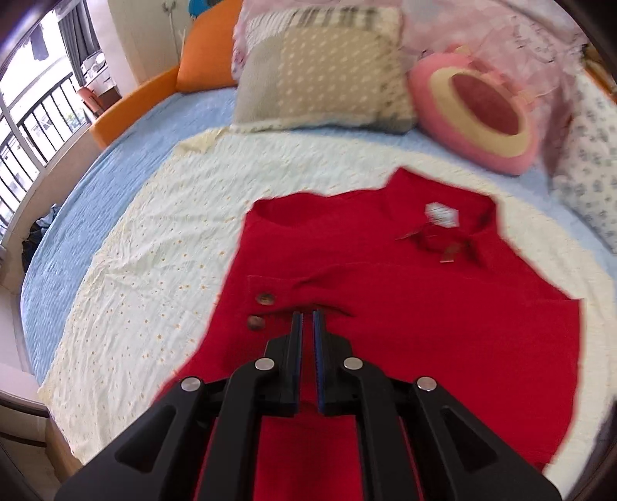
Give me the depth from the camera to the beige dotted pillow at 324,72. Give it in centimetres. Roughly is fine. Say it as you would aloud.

Thirty-four centimetres.

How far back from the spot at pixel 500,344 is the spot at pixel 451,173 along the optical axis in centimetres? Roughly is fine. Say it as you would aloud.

Fifteen centimetres.

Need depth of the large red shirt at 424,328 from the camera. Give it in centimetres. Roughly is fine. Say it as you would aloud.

Twenty centimetres.

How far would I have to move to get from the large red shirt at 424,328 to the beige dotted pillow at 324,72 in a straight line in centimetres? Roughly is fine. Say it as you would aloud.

Forty-four centimetres.

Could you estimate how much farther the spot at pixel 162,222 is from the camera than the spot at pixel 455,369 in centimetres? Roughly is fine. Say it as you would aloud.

Fifteen centimetres.

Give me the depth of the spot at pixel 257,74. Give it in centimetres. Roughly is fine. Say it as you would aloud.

Thirty-seven centimetres.

